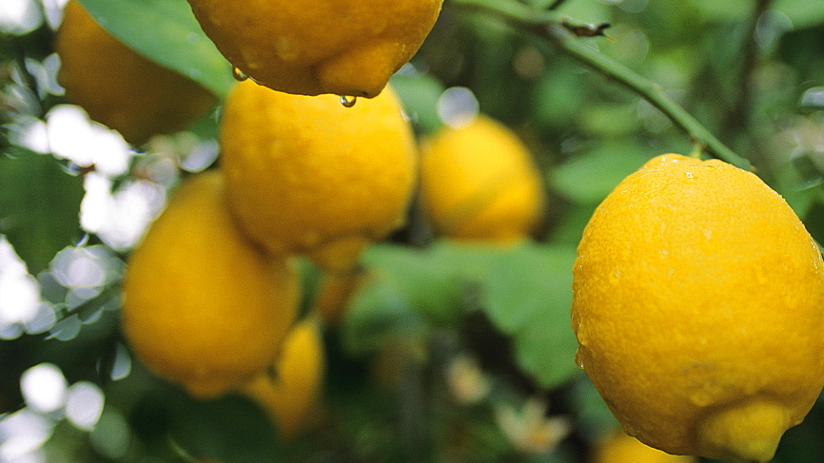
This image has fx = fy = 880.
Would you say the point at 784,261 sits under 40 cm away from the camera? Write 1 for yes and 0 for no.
1
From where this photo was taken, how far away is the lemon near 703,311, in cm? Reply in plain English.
Its depth is about 23.3 cm.
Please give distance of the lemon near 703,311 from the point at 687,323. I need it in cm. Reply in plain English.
About 0.5 cm, straight-line.
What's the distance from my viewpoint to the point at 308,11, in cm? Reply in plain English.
Estimated at 22.3 cm.
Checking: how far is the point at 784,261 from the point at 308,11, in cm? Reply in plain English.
Looks like 14.3 cm.
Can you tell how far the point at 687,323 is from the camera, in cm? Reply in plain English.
I'd estimate 23.4 cm.
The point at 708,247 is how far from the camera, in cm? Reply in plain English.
About 23.9 cm.
